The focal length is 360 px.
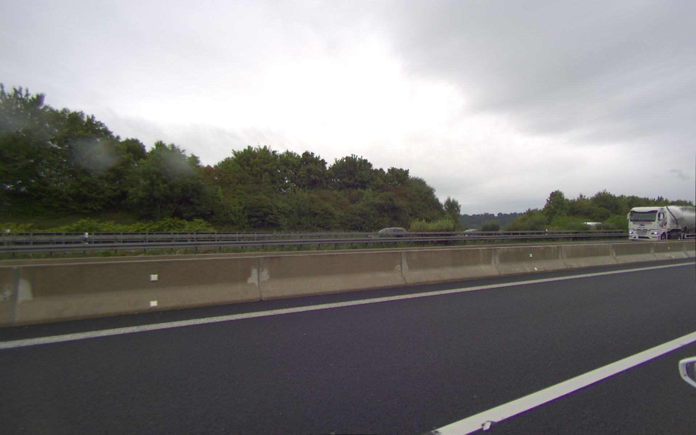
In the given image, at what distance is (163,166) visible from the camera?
3674 cm

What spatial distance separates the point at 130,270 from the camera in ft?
19.3

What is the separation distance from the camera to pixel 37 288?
17.1 feet

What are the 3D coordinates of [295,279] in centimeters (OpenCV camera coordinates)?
(-111, 116, 727)

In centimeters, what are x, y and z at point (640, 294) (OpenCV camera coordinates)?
(615, 153, 757)

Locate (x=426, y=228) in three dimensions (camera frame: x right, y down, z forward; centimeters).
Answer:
(667, 73, 3156)

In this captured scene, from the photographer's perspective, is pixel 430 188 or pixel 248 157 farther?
pixel 430 188

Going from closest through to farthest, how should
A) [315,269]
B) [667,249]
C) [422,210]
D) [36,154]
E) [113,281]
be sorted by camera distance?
[113,281]
[315,269]
[667,249]
[36,154]
[422,210]

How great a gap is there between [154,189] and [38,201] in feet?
36.4

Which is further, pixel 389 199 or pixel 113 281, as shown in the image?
pixel 389 199

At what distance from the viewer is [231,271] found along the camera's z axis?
6691 millimetres

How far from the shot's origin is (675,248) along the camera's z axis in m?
17.3

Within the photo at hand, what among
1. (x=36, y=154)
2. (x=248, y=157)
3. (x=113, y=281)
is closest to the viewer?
(x=113, y=281)

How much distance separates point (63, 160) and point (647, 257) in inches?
1964

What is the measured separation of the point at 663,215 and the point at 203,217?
49391mm

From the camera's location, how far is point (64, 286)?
5399 millimetres

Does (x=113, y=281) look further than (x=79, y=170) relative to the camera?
No

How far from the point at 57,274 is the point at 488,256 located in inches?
388

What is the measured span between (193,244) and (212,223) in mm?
20419

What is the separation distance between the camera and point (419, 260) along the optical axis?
29.6 feet

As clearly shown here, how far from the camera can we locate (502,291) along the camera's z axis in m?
7.73

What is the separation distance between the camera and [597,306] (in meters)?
6.39

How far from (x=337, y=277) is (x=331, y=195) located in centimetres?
4461
